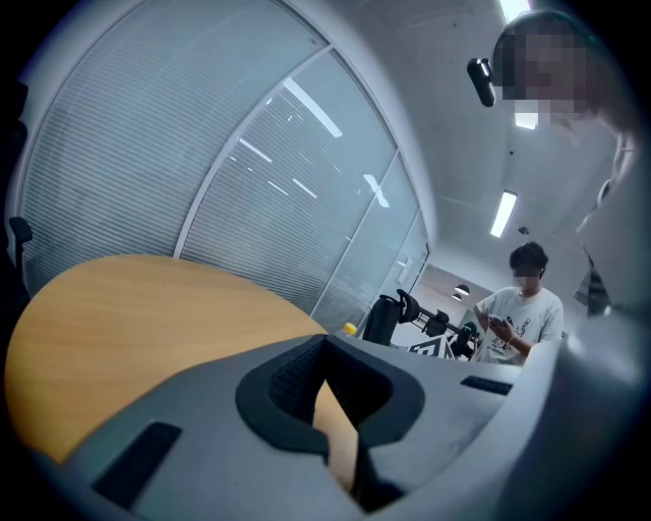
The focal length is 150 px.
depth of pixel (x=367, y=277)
1.778 metres
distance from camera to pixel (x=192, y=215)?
0.556 metres
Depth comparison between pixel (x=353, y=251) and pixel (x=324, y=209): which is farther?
Pixel (x=353, y=251)
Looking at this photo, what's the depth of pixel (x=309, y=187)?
0.906 metres
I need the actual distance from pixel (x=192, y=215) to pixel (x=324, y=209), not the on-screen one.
0.789 metres
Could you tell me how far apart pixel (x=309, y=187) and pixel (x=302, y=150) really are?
0.230 metres
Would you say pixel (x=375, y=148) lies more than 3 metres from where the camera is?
No
